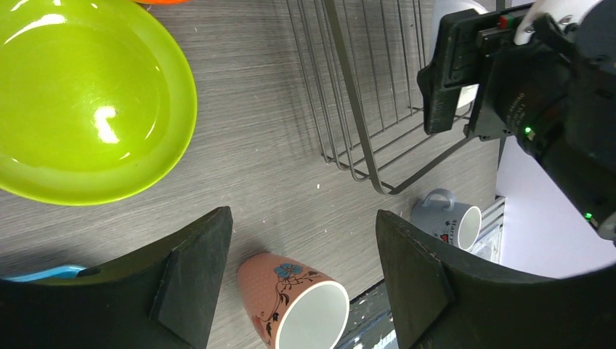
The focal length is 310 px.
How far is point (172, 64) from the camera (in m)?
0.25
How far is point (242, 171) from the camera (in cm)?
31.5
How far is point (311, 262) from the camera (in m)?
0.40
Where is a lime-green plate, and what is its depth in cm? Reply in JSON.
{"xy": [99, 91], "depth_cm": 22.7}
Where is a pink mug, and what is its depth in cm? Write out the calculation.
Pixel: (293, 329)
Endpoints: (243, 301), (349, 301)
Size in pixels = 349 − 243 = 106 px
Physical size ≈ 9.9 cm
Distance = focal length × physical size ÷ size in pixels = 310 × 9.9 ÷ 106 = 29.0 cm
